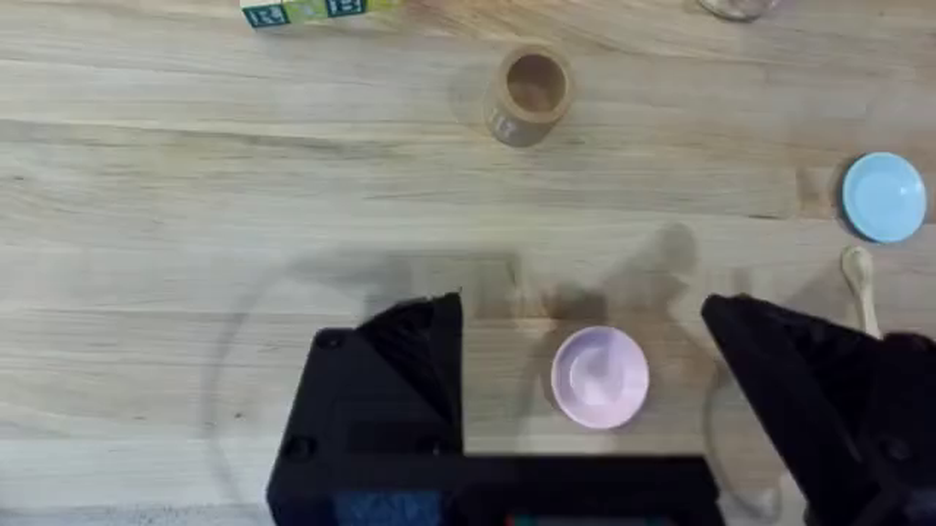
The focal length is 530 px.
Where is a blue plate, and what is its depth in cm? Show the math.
Location: (885, 197)
Edge pixels: (882, 152), (882, 243)
Span in pixels = 243 - 152 = 91 px
True span ≈ 8.0 cm
Distance from the camera = focal length · true span / span in pixels = 530 · 8.0 / 91 = 46.6 cm
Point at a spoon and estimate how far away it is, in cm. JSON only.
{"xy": [863, 285], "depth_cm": 46.1}
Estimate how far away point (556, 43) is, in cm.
44.7
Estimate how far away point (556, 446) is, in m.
0.422
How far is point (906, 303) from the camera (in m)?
0.468
